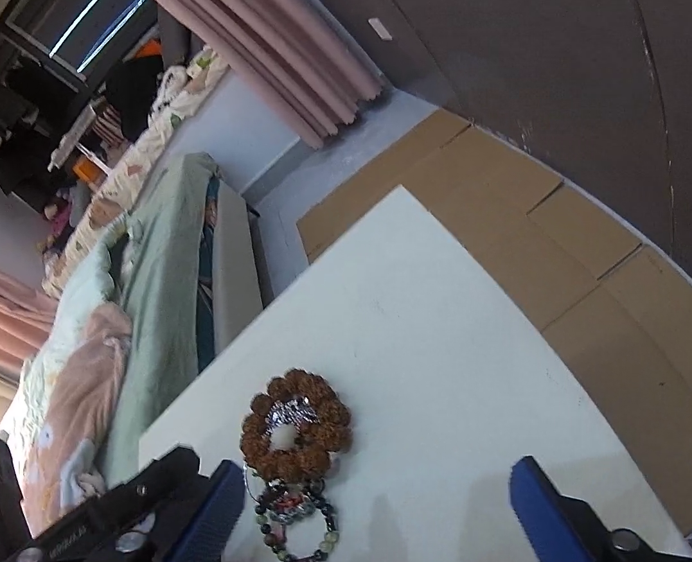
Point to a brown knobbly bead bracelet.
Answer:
[254, 435]

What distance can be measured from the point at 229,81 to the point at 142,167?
1.785 ft

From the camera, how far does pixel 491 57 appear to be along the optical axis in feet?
2.337

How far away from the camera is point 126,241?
3.423 feet

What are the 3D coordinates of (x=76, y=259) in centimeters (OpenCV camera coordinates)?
(-142.2, -18.5, 173.8)

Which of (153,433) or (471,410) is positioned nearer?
(471,410)

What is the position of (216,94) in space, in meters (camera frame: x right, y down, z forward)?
(-0.569, -0.840, 1.543)

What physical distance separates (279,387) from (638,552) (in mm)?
262

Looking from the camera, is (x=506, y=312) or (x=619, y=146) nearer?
(x=506, y=312)

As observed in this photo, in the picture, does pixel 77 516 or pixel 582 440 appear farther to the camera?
pixel 582 440

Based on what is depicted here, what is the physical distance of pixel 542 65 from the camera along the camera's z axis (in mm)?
565

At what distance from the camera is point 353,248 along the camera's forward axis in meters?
0.349

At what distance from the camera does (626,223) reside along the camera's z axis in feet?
2.118

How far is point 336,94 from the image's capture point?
1544 millimetres

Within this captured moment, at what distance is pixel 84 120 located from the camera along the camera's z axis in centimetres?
147.6

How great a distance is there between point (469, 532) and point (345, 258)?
0.246m

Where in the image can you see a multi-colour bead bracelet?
(311,557)

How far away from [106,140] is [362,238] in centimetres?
250.1

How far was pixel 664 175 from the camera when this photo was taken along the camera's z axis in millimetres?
441
